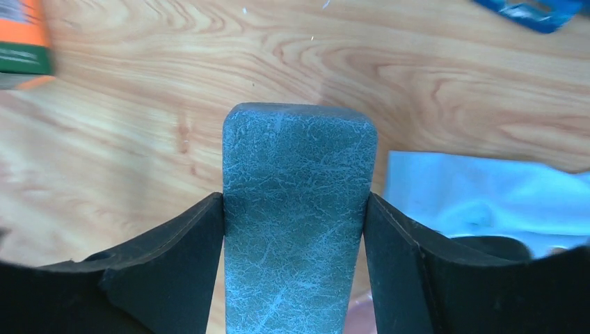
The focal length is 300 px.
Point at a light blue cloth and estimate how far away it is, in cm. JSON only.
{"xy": [472, 196], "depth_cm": 17.0}
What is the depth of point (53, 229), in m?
0.356
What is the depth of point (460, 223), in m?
0.179
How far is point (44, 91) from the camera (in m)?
0.326
